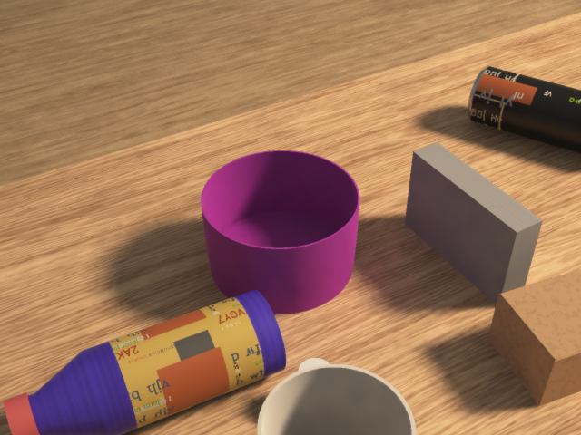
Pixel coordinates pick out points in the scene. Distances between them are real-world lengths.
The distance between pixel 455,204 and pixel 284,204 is 5.5 in.
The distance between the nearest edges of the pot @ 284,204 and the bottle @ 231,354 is 0.6 in.
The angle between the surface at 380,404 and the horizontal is 89 degrees.
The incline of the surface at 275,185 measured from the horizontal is 88 degrees.
